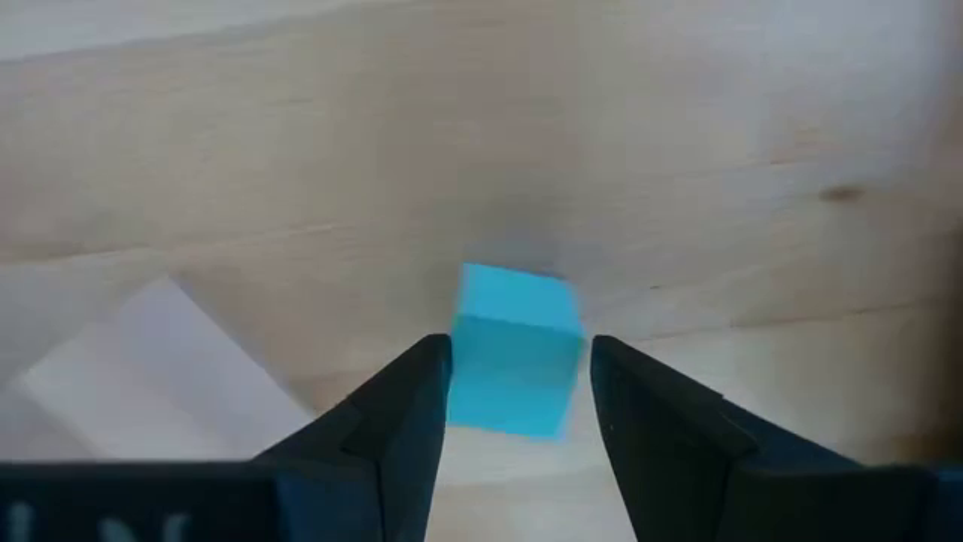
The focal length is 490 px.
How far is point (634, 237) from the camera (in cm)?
13.1
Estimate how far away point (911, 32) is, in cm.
11.0
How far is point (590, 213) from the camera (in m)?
0.13
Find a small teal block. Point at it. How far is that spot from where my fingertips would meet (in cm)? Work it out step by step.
Where the fingertips would meet: at (528, 351), depth ~ 10.9 cm
Small teal block: at (516, 330), depth ~ 10.0 cm
Forward = object depth - fingertip depth = 10.0 - 10.9 = -0.9 cm
Right of the fingertips ~ -0.3 cm
Down from the fingertips ~ -0.6 cm
Straight-line distance = sqrt(forward**2 + right**2 + down**2) = sqrt((-0.9)**2 + (-0.3)**2 + (-0.6)**2) = 1.1 cm
